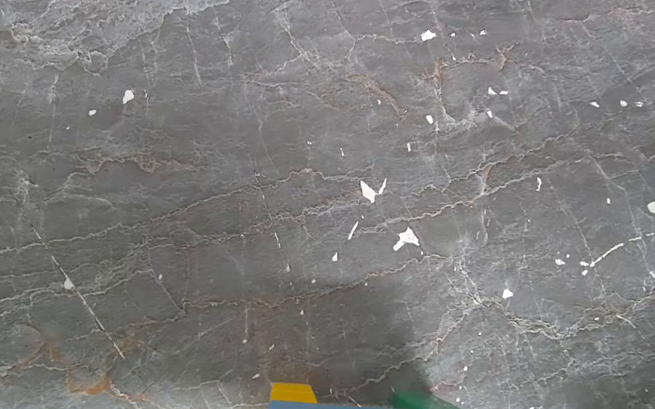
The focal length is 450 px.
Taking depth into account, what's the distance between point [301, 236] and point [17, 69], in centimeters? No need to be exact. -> 14cm
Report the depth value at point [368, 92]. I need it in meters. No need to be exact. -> 0.20m
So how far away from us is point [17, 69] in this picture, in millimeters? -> 186mm
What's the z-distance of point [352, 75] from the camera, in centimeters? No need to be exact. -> 20cm
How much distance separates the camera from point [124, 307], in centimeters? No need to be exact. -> 17cm
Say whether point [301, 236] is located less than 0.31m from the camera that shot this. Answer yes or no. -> yes
